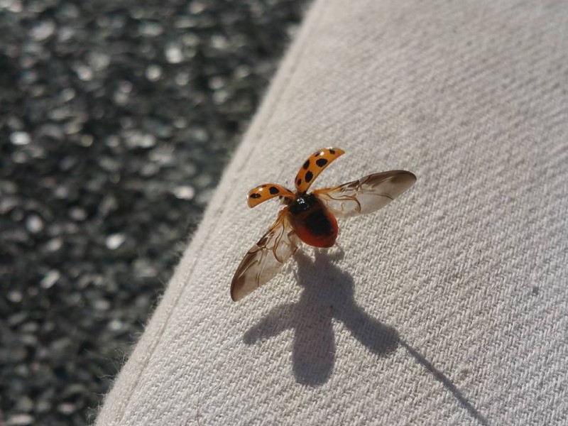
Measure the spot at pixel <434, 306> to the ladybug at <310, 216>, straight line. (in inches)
0.5 inches.
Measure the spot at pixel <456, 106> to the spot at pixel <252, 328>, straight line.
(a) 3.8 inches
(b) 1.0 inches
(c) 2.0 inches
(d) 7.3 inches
(b) 1.0 inches
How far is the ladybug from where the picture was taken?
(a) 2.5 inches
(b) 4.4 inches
(a) 2.5 inches
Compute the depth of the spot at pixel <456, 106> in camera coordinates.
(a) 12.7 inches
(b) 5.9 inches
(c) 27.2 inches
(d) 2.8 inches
(d) 2.8 inches
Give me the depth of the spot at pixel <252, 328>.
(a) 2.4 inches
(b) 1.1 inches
(a) 2.4 inches
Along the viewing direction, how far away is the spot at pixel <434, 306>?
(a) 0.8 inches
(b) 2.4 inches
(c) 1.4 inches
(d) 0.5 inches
(b) 2.4 inches
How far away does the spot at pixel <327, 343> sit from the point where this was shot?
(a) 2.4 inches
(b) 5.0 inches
(a) 2.4 inches
